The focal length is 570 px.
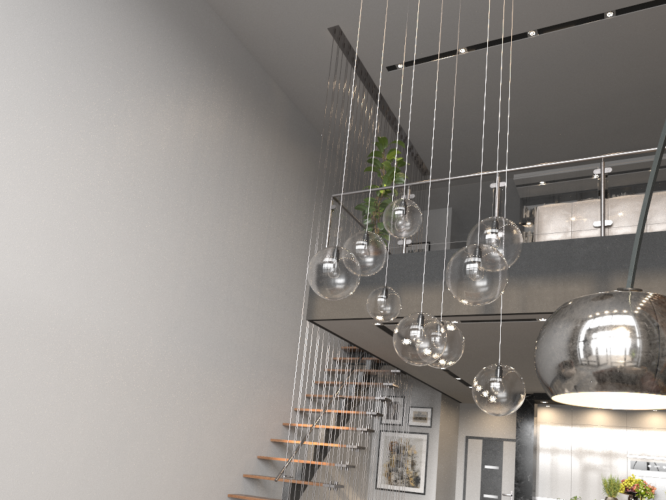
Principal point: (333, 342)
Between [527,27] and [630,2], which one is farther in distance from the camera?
[527,27]

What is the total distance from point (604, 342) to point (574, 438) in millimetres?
8251

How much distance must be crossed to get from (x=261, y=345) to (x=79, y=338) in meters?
2.59

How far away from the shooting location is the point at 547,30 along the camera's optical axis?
5.97 m

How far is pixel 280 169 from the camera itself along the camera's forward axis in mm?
7305

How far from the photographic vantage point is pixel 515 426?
9.97 metres

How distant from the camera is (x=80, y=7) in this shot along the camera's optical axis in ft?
15.2

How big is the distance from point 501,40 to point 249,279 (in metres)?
3.81

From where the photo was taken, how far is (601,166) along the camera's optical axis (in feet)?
15.2

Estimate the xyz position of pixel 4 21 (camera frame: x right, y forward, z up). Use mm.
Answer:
(-2347, 4064, 2293)

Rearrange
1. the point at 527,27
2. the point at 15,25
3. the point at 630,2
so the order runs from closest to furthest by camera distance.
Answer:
the point at 15,25 → the point at 630,2 → the point at 527,27

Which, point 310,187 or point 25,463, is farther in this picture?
point 310,187

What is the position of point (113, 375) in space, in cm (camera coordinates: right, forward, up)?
(-189, 490, -28)

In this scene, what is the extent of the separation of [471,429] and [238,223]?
5994mm

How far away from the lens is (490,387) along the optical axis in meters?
2.52

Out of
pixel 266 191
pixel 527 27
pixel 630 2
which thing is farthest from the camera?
pixel 266 191

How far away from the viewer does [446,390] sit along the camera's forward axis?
918 cm

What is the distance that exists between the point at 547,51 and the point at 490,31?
2.37 feet

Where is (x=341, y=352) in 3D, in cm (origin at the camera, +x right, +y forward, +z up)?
(13, 880, -15)

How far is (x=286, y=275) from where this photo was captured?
7.41 metres

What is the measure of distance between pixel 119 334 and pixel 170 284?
0.79 m

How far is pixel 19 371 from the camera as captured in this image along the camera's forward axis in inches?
163

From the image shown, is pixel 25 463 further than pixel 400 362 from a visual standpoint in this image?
No
